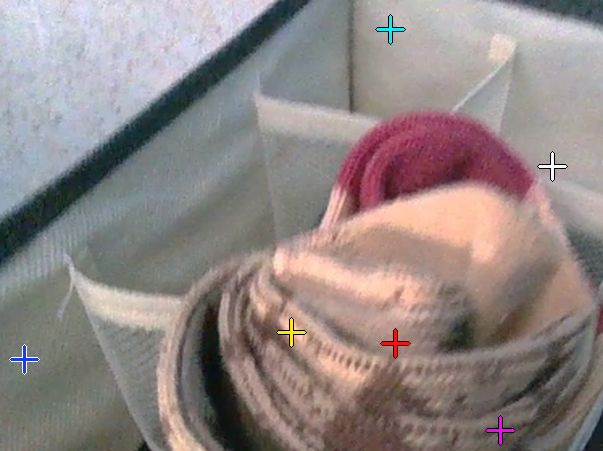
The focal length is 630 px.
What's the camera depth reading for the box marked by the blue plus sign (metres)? 0.148 metres
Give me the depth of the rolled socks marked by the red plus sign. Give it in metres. 0.092 metres
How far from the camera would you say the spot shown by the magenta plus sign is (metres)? 0.087 metres
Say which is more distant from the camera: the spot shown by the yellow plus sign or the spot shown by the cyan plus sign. the spot shown by the cyan plus sign
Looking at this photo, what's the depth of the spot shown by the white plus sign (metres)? 0.242 metres
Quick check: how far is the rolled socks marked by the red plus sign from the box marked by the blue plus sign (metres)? 0.095 metres
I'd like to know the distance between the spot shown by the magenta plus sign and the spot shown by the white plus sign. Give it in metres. 0.178 metres
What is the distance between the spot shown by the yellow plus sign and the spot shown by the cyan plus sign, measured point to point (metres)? 0.177 metres
